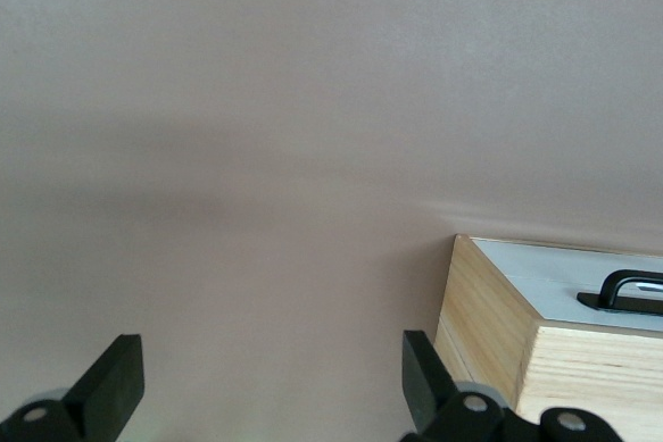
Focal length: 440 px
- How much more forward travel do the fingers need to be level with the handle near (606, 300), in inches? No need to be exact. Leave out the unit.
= 9
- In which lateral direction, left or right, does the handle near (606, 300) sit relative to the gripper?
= right
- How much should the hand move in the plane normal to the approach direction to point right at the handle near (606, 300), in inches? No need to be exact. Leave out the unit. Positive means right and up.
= (11, -3)
